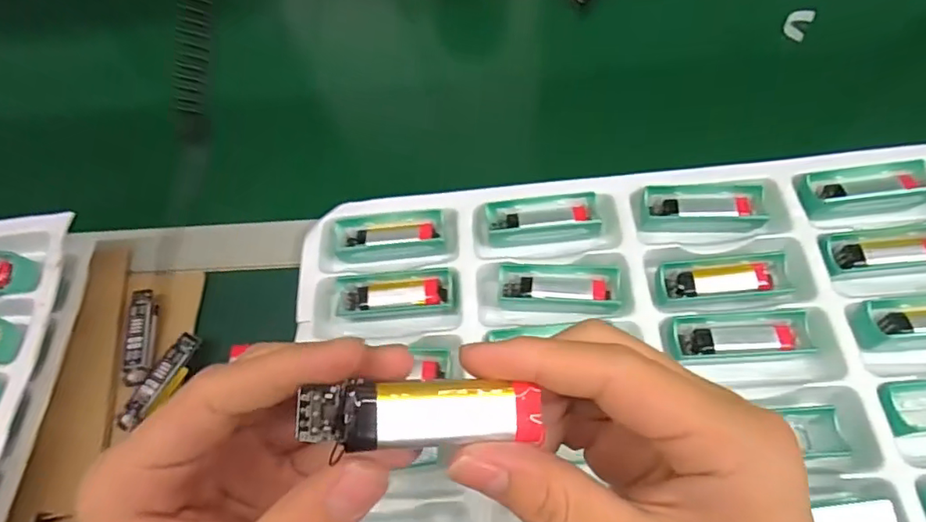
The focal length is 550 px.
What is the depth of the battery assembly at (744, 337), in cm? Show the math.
Edges: (679, 342), (796, 337)
Real span ≈ 7.3 cm
Span in pixels = sqrt((796 - 679)^2 + (342 - 337)^2) = 117 px
Distance = focal length * real span / span in pixels = 550 * 7.3 / 117 = 34.3 cm
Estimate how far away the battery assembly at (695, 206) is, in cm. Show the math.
Edges: (649, 207), (753, 205)
Real span ≈ 7.4 cm
Span in pixels = sqrt((753 - 649)^2 + (207 - 205)^2) = 104 px
Distance = focal length * real span / span in pixels = 550 * 7.4 / 104 = 39.1 cm
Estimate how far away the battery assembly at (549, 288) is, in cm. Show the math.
Edges: (502, 287), (610, 290)
Real span ≈ 7.3 cm
Span in pixels = sqrt((610 - 502)^2 + (290 - 287)^2) = 108 px
Distance = focal length * real span / span in pixels = 550 * 7.3 / 108 = 37.2 cm
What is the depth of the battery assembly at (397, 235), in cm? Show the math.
Edges: (345, 239), (437, 230)
Real span ≈ 6.7 cm
Span in pixels = sqrt((437 - 345)^2 + (239 - 230)^2) = 92 px
Distance = focal length * real span / span in pixels = 550 * 6.7 / 92 = 40.1 cm
